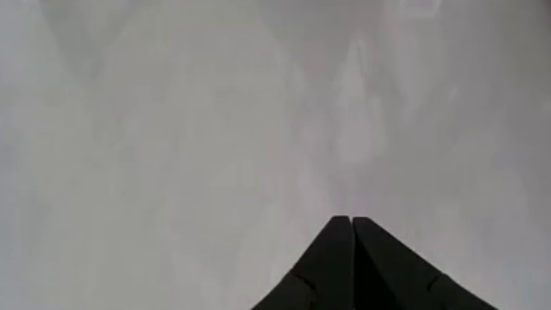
**Question:** I need to know: is the point at column 79, row 164 nearer the camera than the point at column 268, row 95 is? Write 1 for yes and 0 for no.
**Answer:** 1

**Question:** I need to know: is the point at column 39, row 170 nearer the camera than the point at column 546, row 14 is? Write 1 for yes and 0 for no.
**Answer:** 1

**Question:** Distance of the point at column 493, row 185 from the lens?
**Answer:** Approx. 25.7 centimeters.

**Question:** distance from the point at column 493, row 185 to the point at column 268, row 95?
**Answer:** Approx. 15.1 centimeters.

**Question:** Does the point at column 446, row 161 lie beyond 20 centimeters of the camera? Write 1 for yes and 0 for no.
**Answer:** 1

**Question:** Say how far the point at column 22, row 191 is from the point at column 79, row 164.
**Answer:** Approx. 3.0 centimeters.

**Question:** Could you estimate how far the point at column 22, row 191 is from the camera?
**Answer:** Approx. 24.6 centimeters.

